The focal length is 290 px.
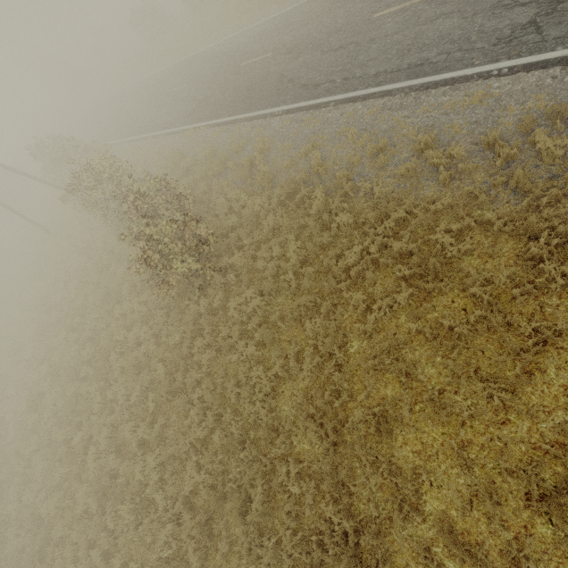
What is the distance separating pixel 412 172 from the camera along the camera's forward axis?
7324 millimetres

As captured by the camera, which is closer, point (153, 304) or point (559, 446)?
point (559, 446)

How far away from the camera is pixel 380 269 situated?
706cm

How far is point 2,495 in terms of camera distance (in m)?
11.4

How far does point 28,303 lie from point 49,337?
20.5 ft

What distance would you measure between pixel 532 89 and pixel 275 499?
1094cm

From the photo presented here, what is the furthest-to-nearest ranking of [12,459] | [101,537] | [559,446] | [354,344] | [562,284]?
[12,459] → [101,537] → [354,344] → [562,284] → [559,446]

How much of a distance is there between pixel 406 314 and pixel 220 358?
214 inches

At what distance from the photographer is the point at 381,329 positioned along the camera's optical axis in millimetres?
6472

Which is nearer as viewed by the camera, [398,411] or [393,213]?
[398,411]

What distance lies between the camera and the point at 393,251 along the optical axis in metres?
6.81

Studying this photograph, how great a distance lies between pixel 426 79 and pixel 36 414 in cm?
1884

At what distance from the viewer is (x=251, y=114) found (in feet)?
41.6

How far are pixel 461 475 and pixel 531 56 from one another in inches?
365

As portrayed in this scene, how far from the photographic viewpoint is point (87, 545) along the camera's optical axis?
323 inches

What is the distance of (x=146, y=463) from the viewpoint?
27.1 ft

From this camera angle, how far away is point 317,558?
525 centimetres

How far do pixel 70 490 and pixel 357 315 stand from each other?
447 inches

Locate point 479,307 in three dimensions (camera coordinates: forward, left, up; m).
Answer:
(5.66, -3.86, -0.47)

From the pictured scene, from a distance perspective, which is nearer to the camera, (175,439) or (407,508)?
(407,508)

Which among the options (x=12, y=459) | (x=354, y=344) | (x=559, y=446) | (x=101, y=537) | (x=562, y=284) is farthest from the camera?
(x=12, y=459)

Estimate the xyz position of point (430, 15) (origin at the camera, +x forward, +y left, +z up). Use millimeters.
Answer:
(8987, -4572, 8399)

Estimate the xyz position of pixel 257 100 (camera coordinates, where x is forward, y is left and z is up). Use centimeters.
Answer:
(1278, 117, 819)
